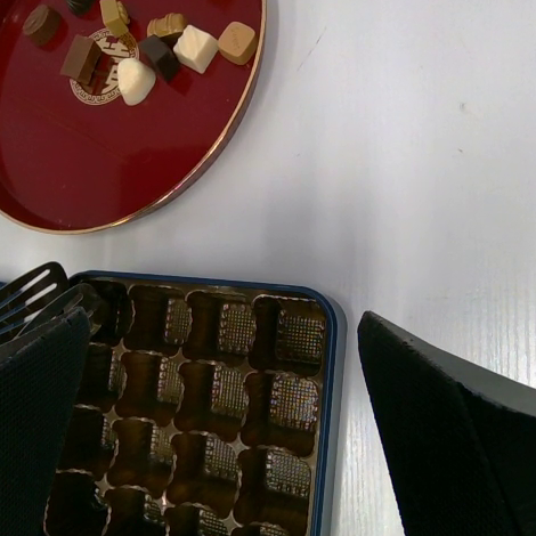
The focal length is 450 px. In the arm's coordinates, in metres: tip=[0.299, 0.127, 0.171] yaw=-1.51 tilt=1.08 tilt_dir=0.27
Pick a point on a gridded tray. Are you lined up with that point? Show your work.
Gridded tray: pixel (194, 436)
Spot straight below the gripper: (311, 332)
Gap right in the picture: about -0.074 m
Gap up in the picture: about -0.067 m
Picture right, in the arm's axes = (cos(yaw), sin(yaw)) = (cos(-1.51), sin(-1.51)) = (0.061, -0.998)
Picture up, in the arm's axes = (-sin(yaw), cos(yaw)) = (0.998, 0.061)
Move = gap right * picture right + gap up * picture up = -0.074 * (0.061, -0.998) + (-0.067) * (0.998, 0.061) = (-0.071, 0.070) m
Goal = tip + move = (0.299, 0.127) + (-0.071, 0.070) = (0.228, 0.197) m
Distance to move = sqrt((-0.071)^2 + 0.070^2) = 0.100 m
Lined up (within 0.02 m)? 0.100 >= 0.02, so no
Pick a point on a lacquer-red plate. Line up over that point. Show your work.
Lacquer-red plate: pixel (70, 160)
Spot straight below the gripper: (311, 332)
Gap right in the picture: about -0.203 m
Gap up in the picture: about 0.147 m
Picture right, in the arm's axes = (cos(yaw), sin(yaw)) = (cos(-1.51), sin(-1.51)) = (0.061, -0.998)
Picture up, in the arm's axes = (-sin(yaw), cos(yaw)) = (0.998, 0.061)
Move = gap right * picture right + gap up * picture up = -0.203 * (0.061, -0.998) + 0.147 * (0.998, 0.061) = (0.134, 0.212) m
Goal = tip + move = (0.299, 0.127) + (0.134, 0.212) = (0.433, 0.339) m
Distance to move = sqrt(0.134^2 + 0.212^2) = 0.251 m
Lined up before the move (within 0.02 m)? 0.251 >= 0.02, so no
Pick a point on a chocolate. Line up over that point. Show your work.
Chocolate: pixel (155, 50)
Spot straight below the gripper: (311, 332)
Gap right in the picture: about -0.106 m
Gap up in the picture: about 0.210 m
Picture right, in the arm's axes = (cos(yaw), sin(yaw)) = (cos(-1.51), sin(-1.51)) = (0.061, -0.998)
Picture up, in the arm's axes = (-sin(yaw), cos(yaw)) = (0.998, 0.061)
Move = gap right * picture right + gap up * picture up = -0.106 * (0.061, -0.998) + 0.210 * (0.998, 0.061) = (0.203, 0.119) m
Goal = tip + move = (0.299, 0.127) + (0.203, 0.119) = (0.502, 0.246) m
Distance to move = sqrt(0.203^2 + 0.119^2) = 0.235 m
Lined up before the move (within 0.02 m)? 0.235 >= 0.02, so no
